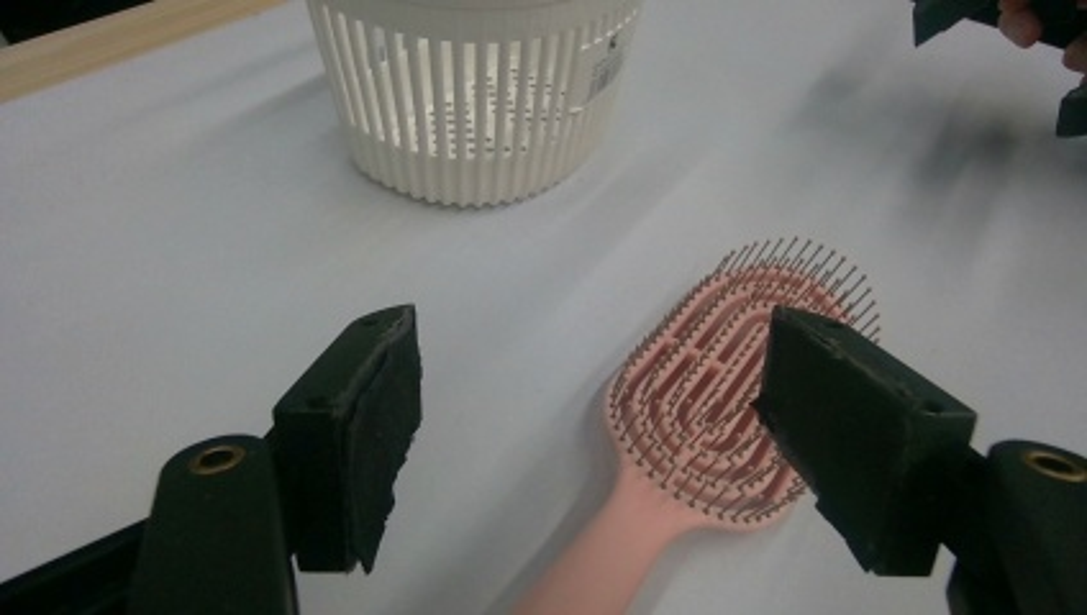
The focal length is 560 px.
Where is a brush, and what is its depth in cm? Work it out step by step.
Pixel: (708, 477)
Endpoints: (605, 399), (802, 491)
Span in pixels = sqrt((802 - 605)**2 + (491 - 399)**2) = 217 px
Physical span ~ 7.2 cm
Depth = focal length * physical span / span in pixels = 560 * 7.2 / 217 = 18.6 cm
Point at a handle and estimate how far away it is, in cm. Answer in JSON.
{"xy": [590, 582], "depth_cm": 14.7}
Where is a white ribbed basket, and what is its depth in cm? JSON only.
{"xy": [472, 80], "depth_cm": 20.9}
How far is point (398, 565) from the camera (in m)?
0.168
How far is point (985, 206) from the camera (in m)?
0.306
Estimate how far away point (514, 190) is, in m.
0.255
